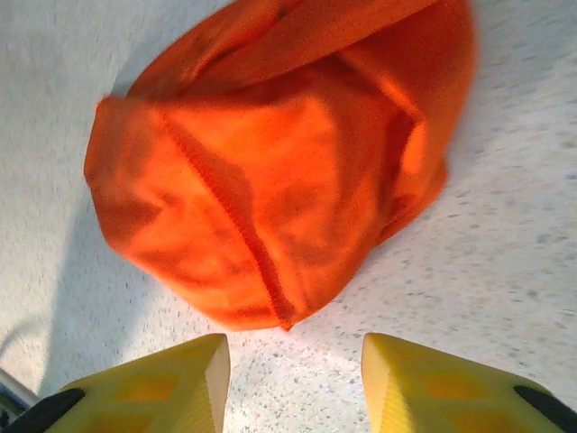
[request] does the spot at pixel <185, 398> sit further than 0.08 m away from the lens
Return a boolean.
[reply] false
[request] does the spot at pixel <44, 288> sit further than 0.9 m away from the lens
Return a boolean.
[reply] false
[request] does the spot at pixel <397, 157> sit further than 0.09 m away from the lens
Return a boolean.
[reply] true
